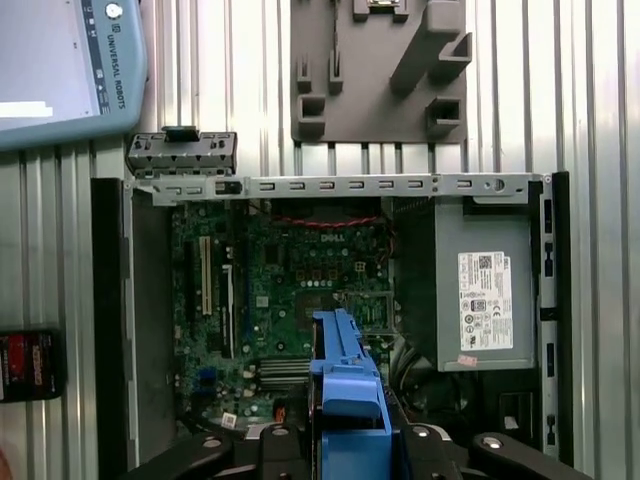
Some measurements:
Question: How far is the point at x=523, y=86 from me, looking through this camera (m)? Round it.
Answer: 0.47 meters

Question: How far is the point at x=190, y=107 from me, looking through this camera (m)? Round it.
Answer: 0.46 meters

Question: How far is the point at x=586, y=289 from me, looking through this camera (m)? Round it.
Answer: 0.48 meters

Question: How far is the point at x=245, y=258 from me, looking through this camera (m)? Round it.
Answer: 0.43 meters

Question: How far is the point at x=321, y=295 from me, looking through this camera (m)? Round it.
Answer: 0.45 meters

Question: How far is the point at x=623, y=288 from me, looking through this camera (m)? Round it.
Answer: 0.48 meters

